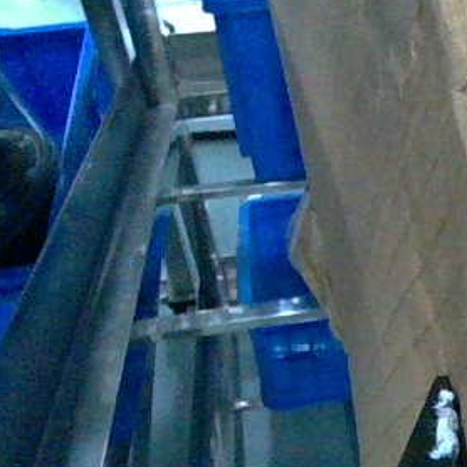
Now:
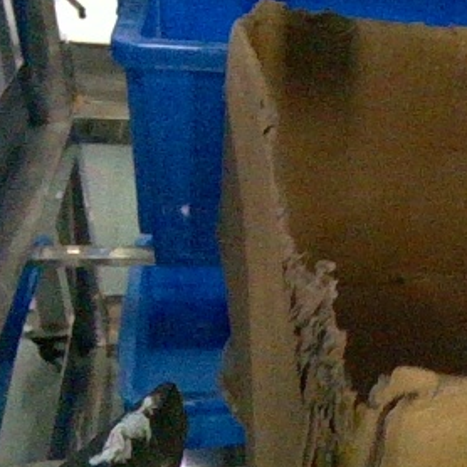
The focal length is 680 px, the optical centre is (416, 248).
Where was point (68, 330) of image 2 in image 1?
[195, 294]
